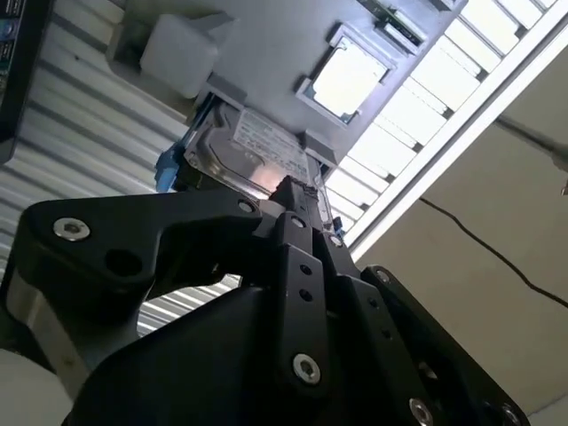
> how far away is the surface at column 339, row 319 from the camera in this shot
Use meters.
0.095
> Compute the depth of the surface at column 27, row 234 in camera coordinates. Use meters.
0.067
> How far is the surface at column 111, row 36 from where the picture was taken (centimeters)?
27.1
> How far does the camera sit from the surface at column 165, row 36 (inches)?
6.1
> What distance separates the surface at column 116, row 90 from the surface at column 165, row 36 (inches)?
6.9
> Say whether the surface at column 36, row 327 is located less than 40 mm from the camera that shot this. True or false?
False
